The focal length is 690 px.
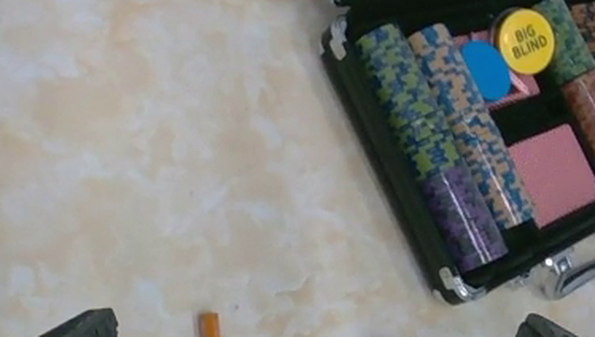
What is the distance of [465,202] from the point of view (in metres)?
0.448

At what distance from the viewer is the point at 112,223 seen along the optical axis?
384mm

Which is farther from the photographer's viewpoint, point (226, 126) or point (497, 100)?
point (497, 100)

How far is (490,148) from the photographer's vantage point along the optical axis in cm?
47.6

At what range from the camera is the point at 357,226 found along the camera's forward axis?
1.504 ft

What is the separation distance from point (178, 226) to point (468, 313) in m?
0.214

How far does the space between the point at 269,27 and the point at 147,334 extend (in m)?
0.231

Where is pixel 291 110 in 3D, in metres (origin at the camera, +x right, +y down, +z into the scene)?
(-0.004, -0.038, 0.471)

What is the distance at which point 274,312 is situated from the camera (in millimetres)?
408

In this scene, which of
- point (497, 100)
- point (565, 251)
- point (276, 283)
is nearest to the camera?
point (276, 283)

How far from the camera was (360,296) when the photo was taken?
0.439m

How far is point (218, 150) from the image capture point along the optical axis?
43.3cm

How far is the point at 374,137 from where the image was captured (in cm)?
46.4

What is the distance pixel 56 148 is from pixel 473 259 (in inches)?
10.36

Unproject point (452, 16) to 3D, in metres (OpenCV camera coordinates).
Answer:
(0.116, -0.112, 0.527)

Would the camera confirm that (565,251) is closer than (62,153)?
No

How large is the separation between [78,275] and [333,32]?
0.229 metres

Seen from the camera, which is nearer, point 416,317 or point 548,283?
point 416,317

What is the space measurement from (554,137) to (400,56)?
0.548 feet

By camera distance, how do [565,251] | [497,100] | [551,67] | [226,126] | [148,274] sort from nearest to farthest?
[148,274] → [226,126] → [565,251] → [497,100] → [551,67]

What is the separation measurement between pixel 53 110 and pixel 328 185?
0.177m

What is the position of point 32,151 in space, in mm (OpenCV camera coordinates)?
(-145, -8, 380)

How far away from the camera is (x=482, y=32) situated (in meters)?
0.561
